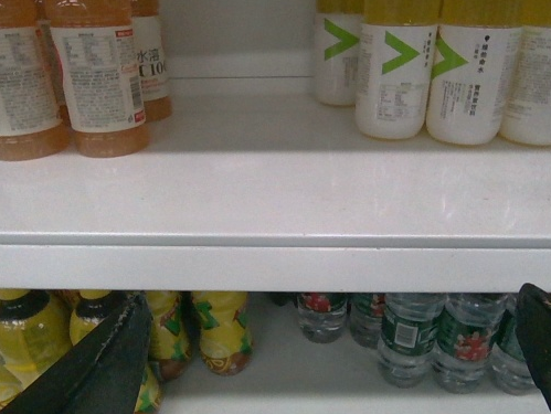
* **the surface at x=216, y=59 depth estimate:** 544 mm.
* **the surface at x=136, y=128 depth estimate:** 387 mm.
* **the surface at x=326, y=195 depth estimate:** 317 mm.
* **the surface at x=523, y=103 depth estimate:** 375 mm.
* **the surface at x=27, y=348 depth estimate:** 408 mm.
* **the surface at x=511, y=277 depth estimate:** 268 mm.
